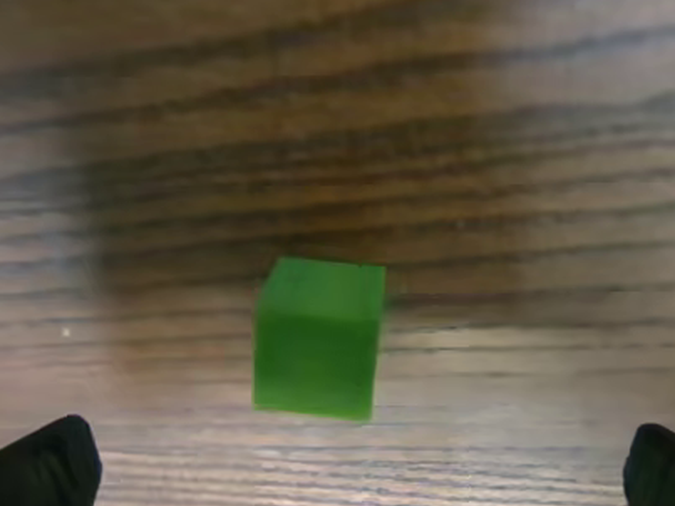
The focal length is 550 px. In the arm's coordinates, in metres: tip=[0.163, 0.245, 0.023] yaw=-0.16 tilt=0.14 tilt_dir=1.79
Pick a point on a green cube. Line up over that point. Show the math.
Green cube: at (319, 337)
Spot straight below the gripper: (365, 401)
Offset right in the image: about -0.009 m
Offset up in the image: about 0.014 m
Image right, in the arm's axes = (cos(yaw), sin(yaw)) = (cos(-0.16), sin(-0.16)) = (0.987, -0.159)
Image up, in the arm's axes = (-sin(yaw), cos(yaw)) = (0.159, 0.987)
Move = offset right * image right + offset up * image up = -0.009 * (0.987, -0.159) + 0.014 * (0.159, 0.987) = (-0.007, 0.015) m
Target = tip + move = (0.163, 0.245) + (-0.007, 0.015) = (0.156, 0.260) m
Length of the move = sqrt((-0.007)^2 + 0.015^2) = 0.017 m
Lined up to begin with (within 0.02 m)? 0.017 < 0.02, so yes
